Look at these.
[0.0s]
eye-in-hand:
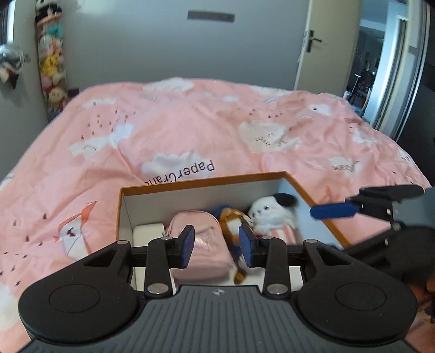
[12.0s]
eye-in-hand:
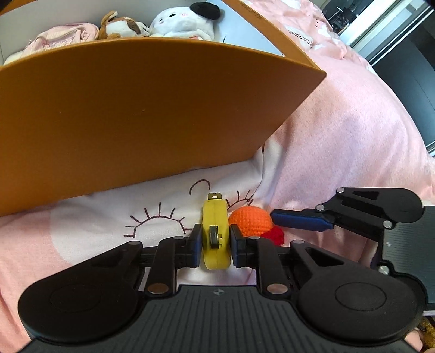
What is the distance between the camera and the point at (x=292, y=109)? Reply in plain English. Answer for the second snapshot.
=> About 5.6 inches.
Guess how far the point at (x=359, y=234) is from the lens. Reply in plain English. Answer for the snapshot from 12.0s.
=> Depth: 5.1 inches.
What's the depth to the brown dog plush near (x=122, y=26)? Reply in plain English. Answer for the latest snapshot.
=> About 5.6 inches.
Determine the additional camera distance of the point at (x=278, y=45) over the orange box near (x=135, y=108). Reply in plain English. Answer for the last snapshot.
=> Depth difference is 2.1 inches.
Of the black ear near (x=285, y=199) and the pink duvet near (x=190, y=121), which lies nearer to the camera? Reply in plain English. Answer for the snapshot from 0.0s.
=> The black ear is the nearer one.
